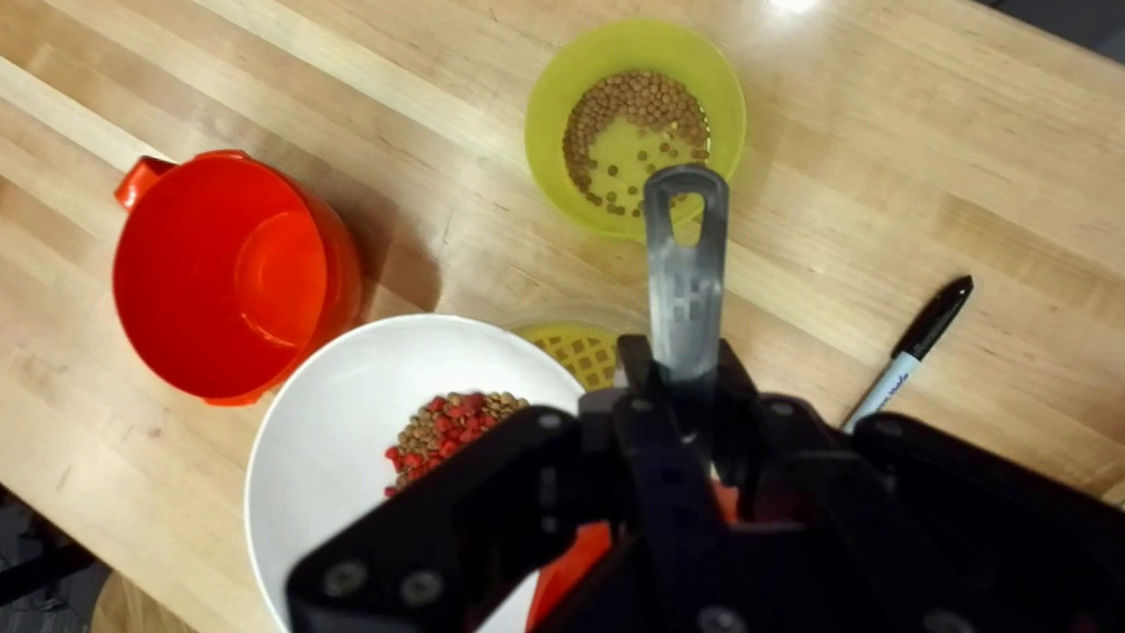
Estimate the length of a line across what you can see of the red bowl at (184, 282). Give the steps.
True size ≈ 13.7 cm
Edge pixels: (129, 341), (306, 192)
Apparent size = √((306 - 129)² + (341 - 192)²) = 231 px
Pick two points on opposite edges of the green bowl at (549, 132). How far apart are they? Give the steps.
True size ≈ 11.9 cm
Edge pixels: (541, 189), (724, 58)
Apparent size = √((724 - 541)² + (189 - 58)²) = 225 px
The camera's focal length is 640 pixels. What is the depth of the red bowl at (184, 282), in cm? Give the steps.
Distance = focal length · true size / apparent size = 640 · 13.7 / 231 = 38.0 cm
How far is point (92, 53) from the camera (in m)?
0.47
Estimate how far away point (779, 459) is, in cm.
10.9
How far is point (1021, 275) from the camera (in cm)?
34.8
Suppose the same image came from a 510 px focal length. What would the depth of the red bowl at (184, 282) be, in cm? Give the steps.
Distance = focal length · true size / apparent size = 510 · 13.7 / 231 = 30.2 cm
